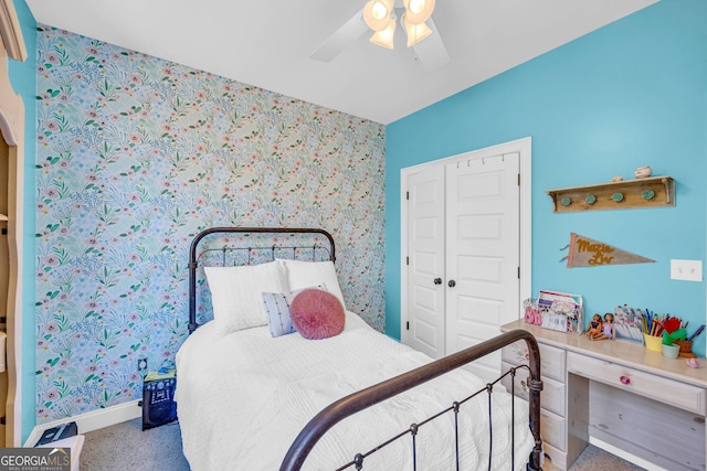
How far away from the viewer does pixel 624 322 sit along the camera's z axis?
74.0 inches

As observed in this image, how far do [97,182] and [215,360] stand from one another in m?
1.48

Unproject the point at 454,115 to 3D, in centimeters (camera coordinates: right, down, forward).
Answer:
(93, -111, 289)

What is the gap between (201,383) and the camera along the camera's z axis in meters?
1.59

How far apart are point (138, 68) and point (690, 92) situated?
3.45m

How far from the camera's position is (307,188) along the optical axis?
3088 mm

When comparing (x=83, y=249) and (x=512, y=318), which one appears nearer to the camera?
(x=83, y=249)

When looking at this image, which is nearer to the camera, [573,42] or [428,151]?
[573,42]

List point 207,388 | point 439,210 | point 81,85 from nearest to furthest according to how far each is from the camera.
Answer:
point 207,388 → point 81,85 → point 439,210

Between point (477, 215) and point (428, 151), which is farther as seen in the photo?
point (428, 151)

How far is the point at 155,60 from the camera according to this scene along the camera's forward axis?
2.33 meters

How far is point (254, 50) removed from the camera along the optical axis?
2.22 metres

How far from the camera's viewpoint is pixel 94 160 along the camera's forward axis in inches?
83.2

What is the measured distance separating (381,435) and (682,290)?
6.05 feet

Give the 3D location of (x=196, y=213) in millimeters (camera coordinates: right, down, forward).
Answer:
(-1252, -176, 2492)

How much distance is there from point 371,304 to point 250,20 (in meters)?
2.80

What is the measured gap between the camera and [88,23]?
1.96 meters

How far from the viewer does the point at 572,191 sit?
211 centimetres

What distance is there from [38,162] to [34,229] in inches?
16.5

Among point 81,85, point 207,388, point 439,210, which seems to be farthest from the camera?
point 439,210

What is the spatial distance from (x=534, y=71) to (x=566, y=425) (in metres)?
2.37

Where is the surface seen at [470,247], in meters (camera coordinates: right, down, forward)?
(1.02, 0.11, 2.74)

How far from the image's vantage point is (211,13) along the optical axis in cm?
187
